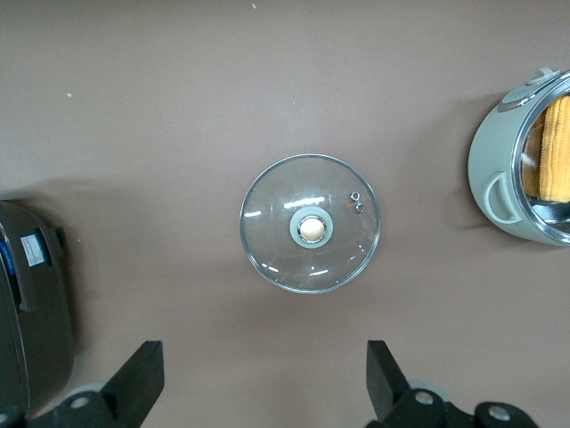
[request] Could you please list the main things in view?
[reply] Glass lid, pale green pot with corn, black object, gripper jaws
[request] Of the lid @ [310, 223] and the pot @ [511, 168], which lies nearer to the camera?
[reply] pot
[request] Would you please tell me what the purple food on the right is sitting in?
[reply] The food on the right is actually yellow, and it is in a pale green pot.
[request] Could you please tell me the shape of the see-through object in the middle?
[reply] Round
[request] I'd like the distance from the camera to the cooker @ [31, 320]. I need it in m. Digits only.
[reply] 0.49
